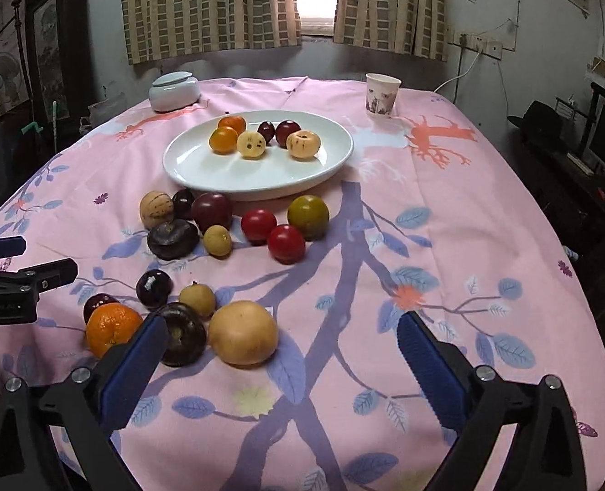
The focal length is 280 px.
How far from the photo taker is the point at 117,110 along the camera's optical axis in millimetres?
971

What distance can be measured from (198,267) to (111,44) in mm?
1746

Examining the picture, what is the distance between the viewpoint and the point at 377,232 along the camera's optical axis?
26.8 centimetres

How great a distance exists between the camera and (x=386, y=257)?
0.798 feet

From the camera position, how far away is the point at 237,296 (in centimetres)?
21.3

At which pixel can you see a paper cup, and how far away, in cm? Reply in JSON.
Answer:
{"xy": [382, 95], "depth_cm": 47.3}

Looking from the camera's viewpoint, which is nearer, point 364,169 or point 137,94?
point 364,169

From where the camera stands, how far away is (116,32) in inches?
38.39

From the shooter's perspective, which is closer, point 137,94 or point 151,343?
point 151,343

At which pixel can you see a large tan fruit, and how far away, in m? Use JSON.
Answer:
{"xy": [243, 332], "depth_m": 0.162}

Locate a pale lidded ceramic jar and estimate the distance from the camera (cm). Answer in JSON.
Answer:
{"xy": [175, 91], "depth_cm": 55.9}

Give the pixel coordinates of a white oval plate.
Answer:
(323, 166)

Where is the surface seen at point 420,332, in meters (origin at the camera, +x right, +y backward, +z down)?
(0.044, -0.094, 0.032)

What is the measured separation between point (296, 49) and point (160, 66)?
744mm

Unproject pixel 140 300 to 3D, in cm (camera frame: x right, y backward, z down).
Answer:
(-12.8, -19.4, 4.5)

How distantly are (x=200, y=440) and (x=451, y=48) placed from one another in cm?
141.6

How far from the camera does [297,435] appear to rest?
5.26 inches

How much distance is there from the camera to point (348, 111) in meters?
0.533

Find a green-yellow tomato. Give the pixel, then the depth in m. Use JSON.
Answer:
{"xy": [307, 216], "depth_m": 0.246}

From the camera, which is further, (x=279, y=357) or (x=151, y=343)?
(x=279, y=357)

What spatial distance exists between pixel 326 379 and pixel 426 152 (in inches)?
14.52

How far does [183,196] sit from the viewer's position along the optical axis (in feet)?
0.908
